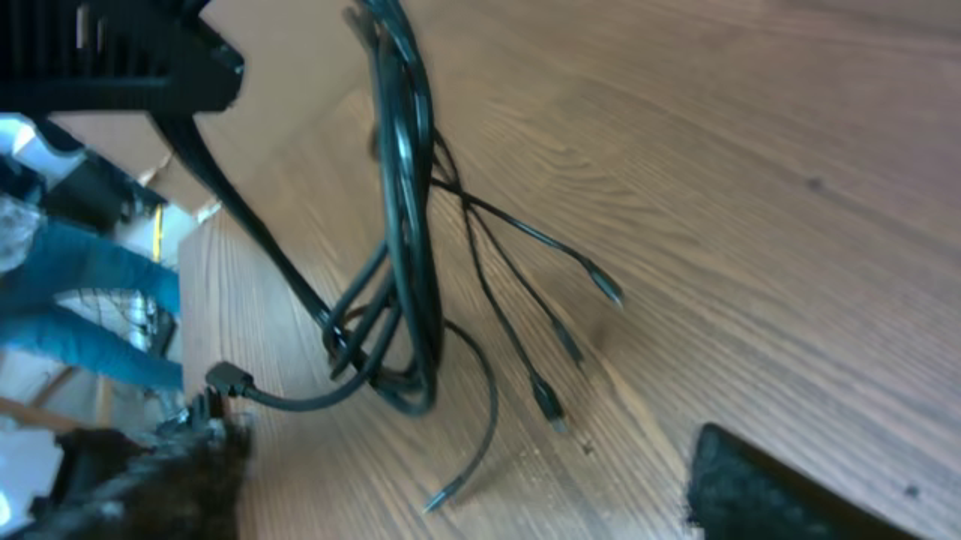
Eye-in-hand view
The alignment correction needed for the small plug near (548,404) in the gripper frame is 2.1 inches to the right and 7.1 inches down.
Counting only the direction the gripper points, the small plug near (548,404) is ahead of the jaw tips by 8.9 inches.
